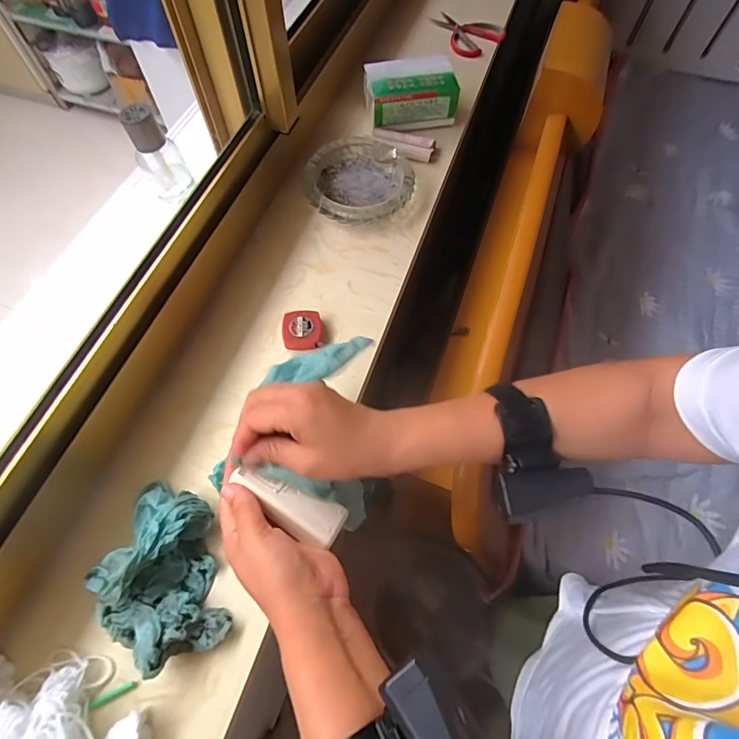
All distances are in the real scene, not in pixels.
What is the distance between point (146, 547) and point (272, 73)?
1.737 ft

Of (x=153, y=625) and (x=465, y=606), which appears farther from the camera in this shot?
(x=465, y=606)

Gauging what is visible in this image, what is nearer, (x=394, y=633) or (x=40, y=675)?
(x=40, y=675)

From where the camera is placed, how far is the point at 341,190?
2.017ft

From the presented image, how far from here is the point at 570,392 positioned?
34.5 centimetres

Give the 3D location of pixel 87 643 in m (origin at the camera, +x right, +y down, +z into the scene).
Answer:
(-0.255, 0.245, 0.394)

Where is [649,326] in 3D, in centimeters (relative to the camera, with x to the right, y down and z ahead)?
(72.6, -11.7, 116.1)

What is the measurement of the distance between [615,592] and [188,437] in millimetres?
468

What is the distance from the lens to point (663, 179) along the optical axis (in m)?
1.35

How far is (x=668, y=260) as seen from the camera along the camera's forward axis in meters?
1.20

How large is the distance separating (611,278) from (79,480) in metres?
1.23

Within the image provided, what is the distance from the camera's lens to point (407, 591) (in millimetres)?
1189

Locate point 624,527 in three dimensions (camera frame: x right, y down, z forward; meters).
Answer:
(0.503, 0.309, 0.903)

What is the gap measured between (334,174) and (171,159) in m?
0.24

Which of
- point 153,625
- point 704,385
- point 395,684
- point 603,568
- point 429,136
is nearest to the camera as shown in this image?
point 395,684

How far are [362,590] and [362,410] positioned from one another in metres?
0.99

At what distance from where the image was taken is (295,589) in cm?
28.5

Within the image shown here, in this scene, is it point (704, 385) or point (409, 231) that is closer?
point (704, 385)

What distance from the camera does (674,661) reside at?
0.758 feet

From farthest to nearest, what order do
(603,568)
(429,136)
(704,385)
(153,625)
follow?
(603,568)
(429,136)
(153,625)
(704,385)

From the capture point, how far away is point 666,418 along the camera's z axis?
0.34 meters

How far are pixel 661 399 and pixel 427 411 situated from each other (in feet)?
0.56

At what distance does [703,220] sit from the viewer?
1.31m
